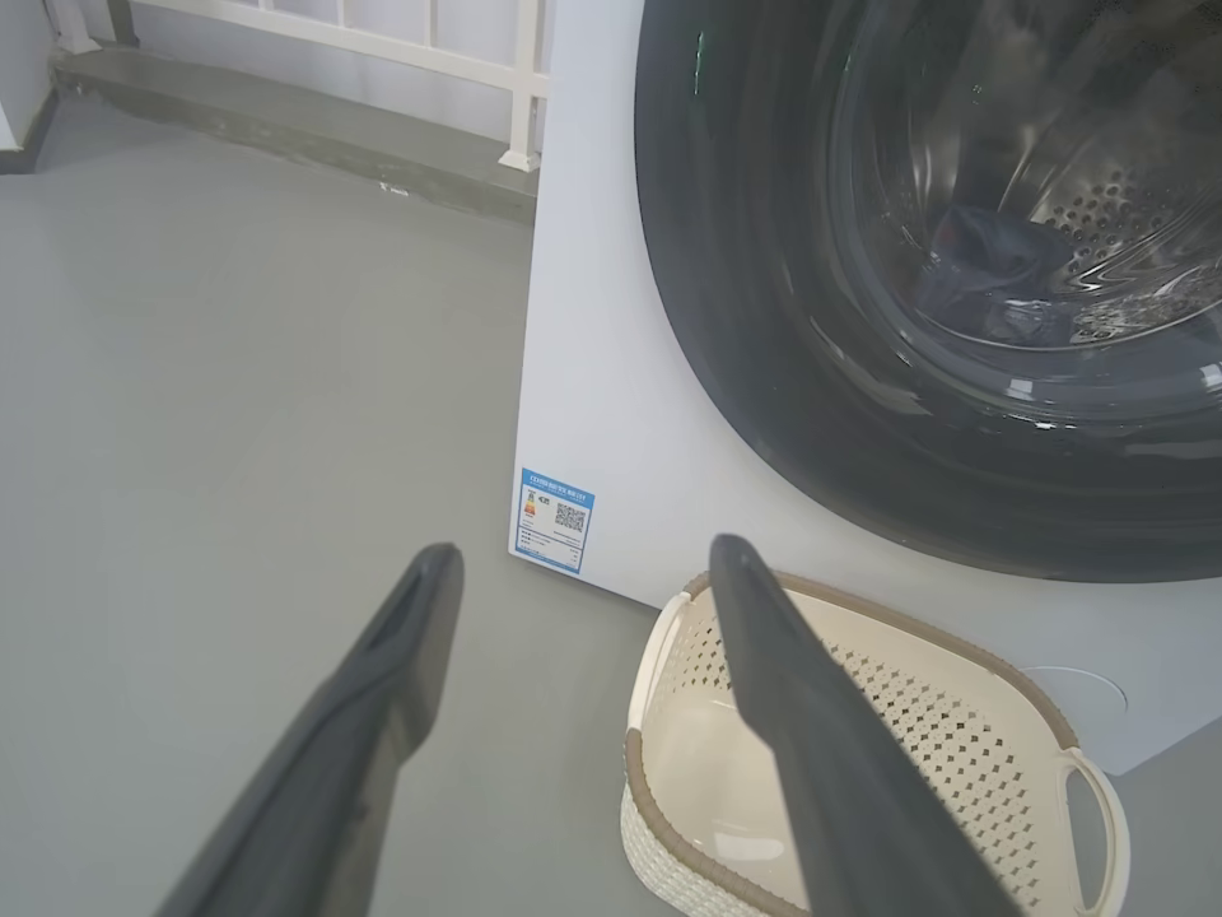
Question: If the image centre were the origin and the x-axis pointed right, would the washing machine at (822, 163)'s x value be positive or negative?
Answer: positive

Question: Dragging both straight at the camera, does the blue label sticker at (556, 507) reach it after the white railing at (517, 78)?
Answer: no

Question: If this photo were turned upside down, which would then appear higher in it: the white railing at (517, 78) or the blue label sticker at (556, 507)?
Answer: the blue label sticker

